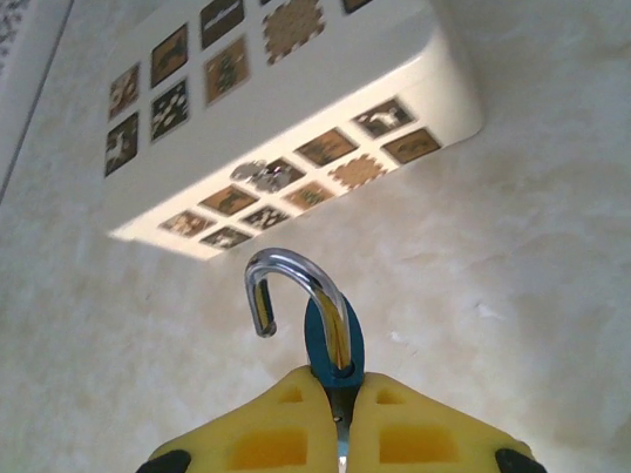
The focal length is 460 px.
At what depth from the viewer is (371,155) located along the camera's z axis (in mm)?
270

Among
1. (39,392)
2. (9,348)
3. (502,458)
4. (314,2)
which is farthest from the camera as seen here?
(9,348)

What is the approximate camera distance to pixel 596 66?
0.235 m

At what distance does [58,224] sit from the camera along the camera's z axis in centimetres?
52.8

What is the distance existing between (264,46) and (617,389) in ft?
0.805

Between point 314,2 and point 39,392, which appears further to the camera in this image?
point 39,392

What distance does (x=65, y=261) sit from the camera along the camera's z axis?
0.495 metres

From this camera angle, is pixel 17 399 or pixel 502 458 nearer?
pixel 502 458

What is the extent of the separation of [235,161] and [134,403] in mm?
232

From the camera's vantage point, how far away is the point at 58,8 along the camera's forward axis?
0.761 metres

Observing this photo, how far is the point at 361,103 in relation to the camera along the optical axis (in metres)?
0.222

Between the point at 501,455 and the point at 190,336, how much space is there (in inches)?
12.55

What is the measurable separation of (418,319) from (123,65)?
0.292 metres

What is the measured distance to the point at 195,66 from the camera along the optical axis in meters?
0.298

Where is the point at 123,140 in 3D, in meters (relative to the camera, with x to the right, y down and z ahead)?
(-0.134, -0.067, 0.324)

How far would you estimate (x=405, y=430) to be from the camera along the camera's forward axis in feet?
0.234

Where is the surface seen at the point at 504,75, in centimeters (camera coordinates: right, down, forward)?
(11.1, -9.5, 26.4)

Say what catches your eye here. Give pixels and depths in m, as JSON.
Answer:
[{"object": "small blue metal padlock", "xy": [336, 344], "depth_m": 0.088}, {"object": "thin silvery shackle", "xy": [296, 271], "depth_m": 0.085}]
